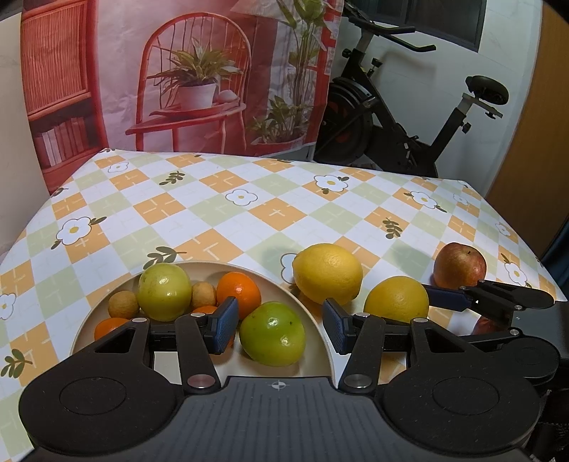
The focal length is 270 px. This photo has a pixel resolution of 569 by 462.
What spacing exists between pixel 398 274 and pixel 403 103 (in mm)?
1370

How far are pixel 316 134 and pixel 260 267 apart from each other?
4.013 feet

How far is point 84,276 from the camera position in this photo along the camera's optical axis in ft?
0.74

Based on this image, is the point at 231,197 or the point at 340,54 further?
the point at 340,54

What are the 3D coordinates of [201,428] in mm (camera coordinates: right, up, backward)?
(-16, -38, -43)

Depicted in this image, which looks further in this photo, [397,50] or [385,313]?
[397,50]

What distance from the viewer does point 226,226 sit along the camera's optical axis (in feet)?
1.03

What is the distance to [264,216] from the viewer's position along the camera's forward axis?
33.8cm

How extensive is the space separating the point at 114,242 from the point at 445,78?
1545mm

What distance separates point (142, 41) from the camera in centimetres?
49.6

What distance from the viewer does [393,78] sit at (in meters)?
1.22

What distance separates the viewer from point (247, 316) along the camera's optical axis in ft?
0.60

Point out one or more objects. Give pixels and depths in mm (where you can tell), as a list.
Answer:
- black exercise bike [422,155]: 1063 mm
- dark window [444,21]
- table [221,198]: 358 mm

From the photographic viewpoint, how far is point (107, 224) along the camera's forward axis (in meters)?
0.29

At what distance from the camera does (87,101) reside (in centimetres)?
48.5

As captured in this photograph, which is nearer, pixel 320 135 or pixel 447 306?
pixel 447 306

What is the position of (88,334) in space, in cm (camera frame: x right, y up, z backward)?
(-15.1, -7.5, -16.1)

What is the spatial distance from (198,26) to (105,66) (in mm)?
302
